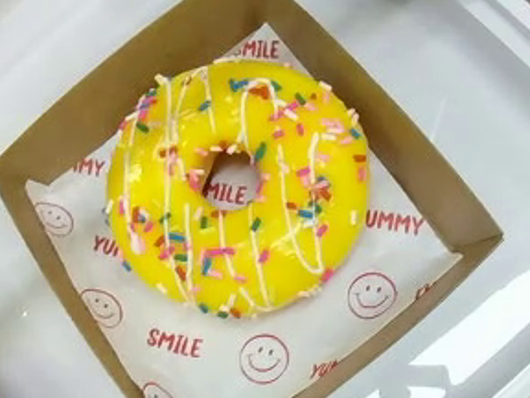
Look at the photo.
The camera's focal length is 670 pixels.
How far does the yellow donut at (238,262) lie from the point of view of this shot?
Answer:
~216 mm
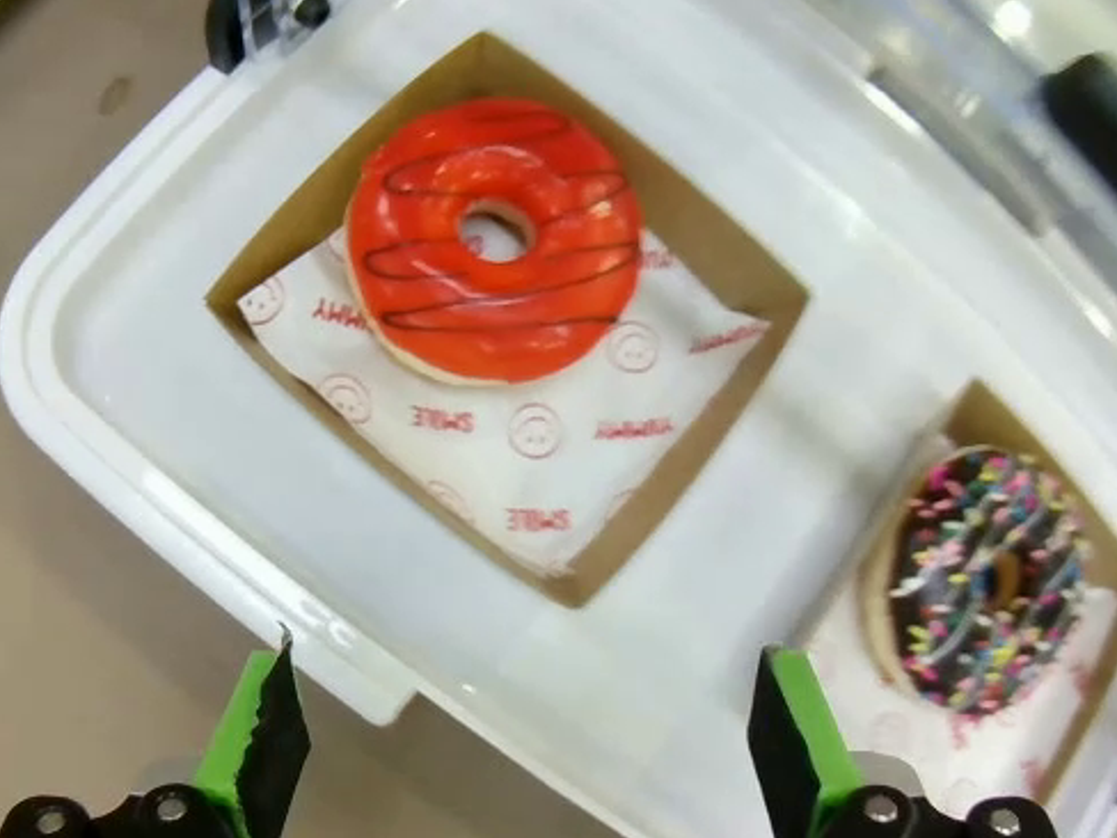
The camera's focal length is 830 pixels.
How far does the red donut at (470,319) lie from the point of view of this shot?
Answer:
~236 mm
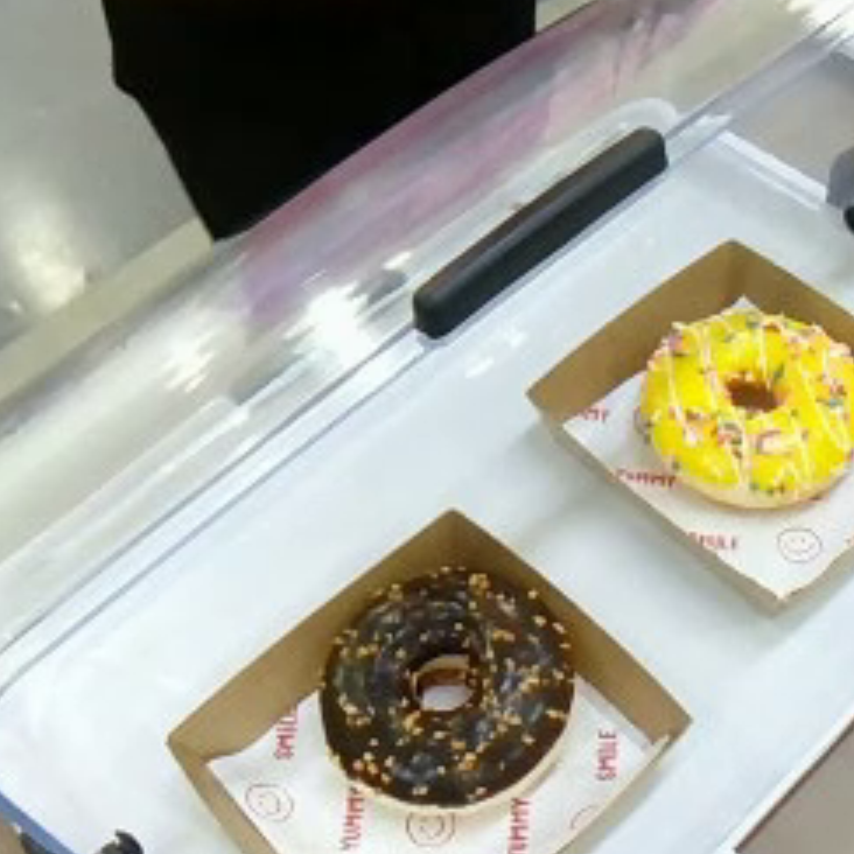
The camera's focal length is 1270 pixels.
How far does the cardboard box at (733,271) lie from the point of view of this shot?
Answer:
~562 mm
